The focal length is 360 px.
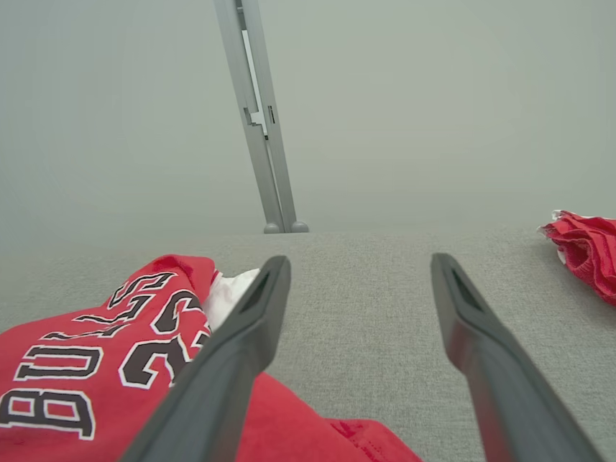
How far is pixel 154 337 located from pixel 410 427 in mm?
185

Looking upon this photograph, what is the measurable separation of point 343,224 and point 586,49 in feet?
1.889

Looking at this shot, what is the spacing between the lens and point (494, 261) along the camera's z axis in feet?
1.170

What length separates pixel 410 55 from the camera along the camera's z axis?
0.649 metres

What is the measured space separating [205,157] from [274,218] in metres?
0.202

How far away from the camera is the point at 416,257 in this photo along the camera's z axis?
0.389m

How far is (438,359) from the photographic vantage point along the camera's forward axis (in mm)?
253

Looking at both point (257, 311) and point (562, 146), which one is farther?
point (562, 146)

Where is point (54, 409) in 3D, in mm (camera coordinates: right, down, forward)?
(-156, 111, 230)

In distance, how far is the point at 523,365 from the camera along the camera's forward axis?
66mm

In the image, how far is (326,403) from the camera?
0.782 ft

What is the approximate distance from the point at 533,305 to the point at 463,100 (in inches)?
19.88

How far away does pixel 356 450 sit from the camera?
0.184m

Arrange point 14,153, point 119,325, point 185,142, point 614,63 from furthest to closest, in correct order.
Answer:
point 14,153 > point 185,142 > point 614,63 > point 119,325

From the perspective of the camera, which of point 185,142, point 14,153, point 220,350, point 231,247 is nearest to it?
point 220,350

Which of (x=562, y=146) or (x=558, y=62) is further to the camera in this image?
(x=562, y=146)

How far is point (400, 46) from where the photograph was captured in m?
0.646

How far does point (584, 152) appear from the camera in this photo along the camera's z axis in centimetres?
66.3

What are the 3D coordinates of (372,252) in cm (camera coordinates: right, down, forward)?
(7.7, 2.6, 41.5)

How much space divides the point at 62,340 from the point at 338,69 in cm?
61.6

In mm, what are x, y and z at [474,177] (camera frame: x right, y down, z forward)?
(353, -113, 725)

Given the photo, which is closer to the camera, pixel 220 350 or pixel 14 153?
pixel 220 350

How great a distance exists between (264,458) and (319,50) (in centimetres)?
67.5
